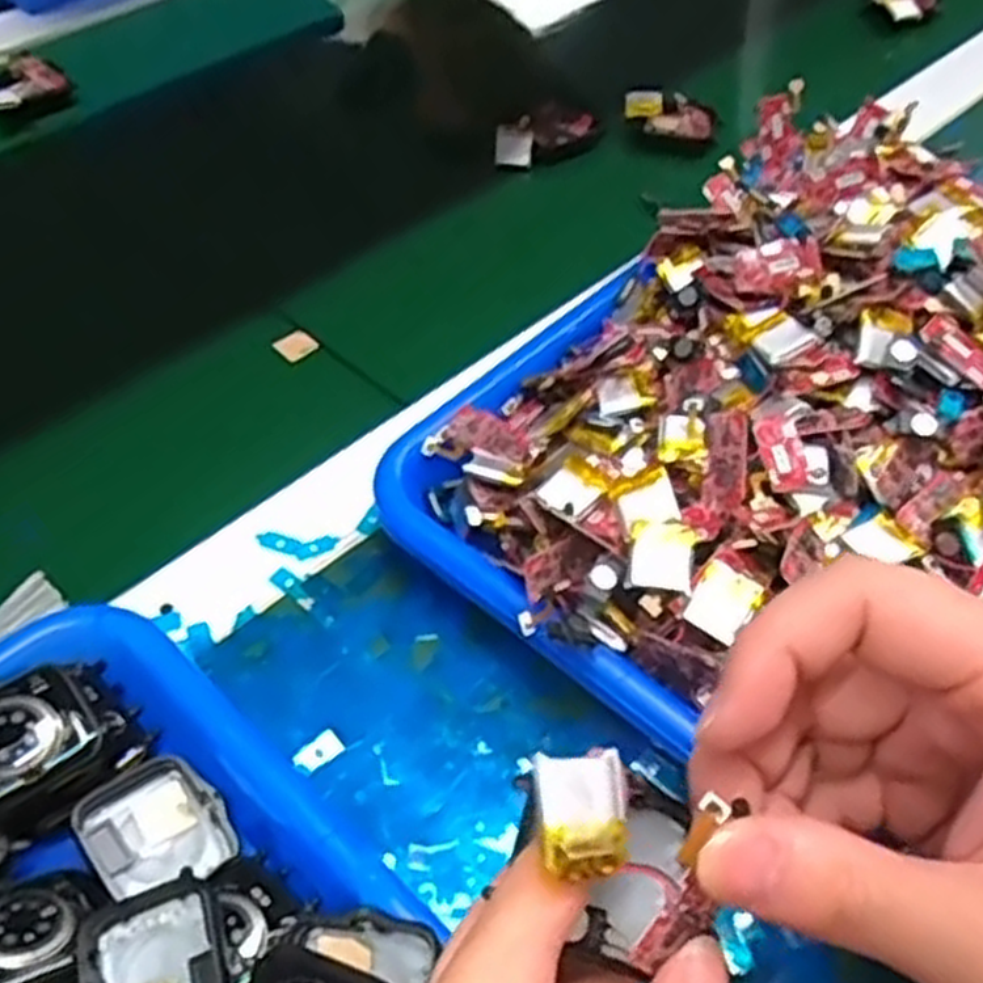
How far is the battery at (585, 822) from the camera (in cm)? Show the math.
Opposite edges: (579, 756), (579, 880)
Physical size ≈ 2.3 cm
Size in pixels = 880 − 756 = 124 px
Focal length ≈ 1030 px
Distance = focal length × physical size ÷ size in pixels = 1030 × 2.3 ÷ 124 = 19.1 cm
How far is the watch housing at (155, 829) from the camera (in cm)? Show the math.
Opposite edges: (91, 866), (224, 802)
Physical size ≈ 4.4 cm
Size in pixels = √((224 − 91)² + (866 − 802)²) = 148 px
Distance = focal length × physical size ÷ size in pixels = 1030 × 4.4 ÷ 148 = 30.6 cm
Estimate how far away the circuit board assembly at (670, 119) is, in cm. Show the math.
Opposite edges: (624, 106), (716, 125)
Physical size ≈ 5.3 cm
Size in pixels = √((716 − 624)² + (125 − 106)²) = 94 px
Distance = focal length × physical size ÷ size in pixels = 1030 × 5.3 ÷ 94 = 58.1 cm
